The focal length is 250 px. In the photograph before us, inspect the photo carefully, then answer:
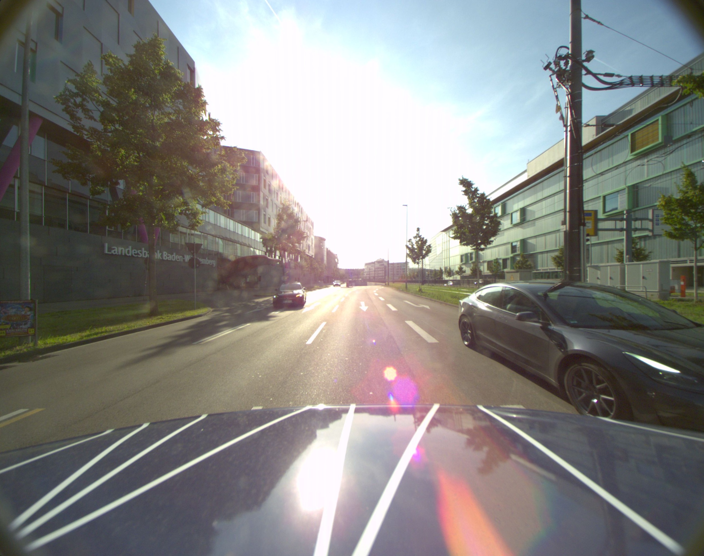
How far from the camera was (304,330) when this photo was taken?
8337 millimetres

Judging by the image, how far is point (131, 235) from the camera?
23.0 m

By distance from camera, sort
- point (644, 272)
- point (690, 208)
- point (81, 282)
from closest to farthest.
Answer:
point (690, 208) → point (644, 272) → point (81, 282)

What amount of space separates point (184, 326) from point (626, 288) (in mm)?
24074

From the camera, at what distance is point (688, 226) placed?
12.7 metres

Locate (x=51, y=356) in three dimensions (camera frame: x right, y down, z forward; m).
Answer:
(-7.14, 1.79, 5.84)

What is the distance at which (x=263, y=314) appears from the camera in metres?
12.7

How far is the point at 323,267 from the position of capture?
194 feet

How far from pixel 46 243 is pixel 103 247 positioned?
3475 mm

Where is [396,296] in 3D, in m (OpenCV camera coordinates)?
(3.80, 1.38, 21.61)

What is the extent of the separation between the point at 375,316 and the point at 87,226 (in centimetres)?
2404

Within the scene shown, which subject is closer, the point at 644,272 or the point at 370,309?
the point at 370,309

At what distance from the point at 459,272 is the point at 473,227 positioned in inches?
2886

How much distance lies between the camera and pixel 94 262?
18.5 metres

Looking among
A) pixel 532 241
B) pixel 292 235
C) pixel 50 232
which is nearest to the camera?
pixel 50 232

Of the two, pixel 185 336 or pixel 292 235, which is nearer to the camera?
pixel 185 336

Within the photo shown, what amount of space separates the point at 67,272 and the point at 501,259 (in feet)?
252

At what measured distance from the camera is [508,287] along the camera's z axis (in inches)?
396

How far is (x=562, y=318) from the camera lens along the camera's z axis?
4.06 m

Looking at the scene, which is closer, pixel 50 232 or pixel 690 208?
pixel 690 208

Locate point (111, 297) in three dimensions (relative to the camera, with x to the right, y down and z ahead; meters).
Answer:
(-19.29, 1.38, 19.74)

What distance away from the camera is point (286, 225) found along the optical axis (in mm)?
28000

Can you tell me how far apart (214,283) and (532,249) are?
61.9m
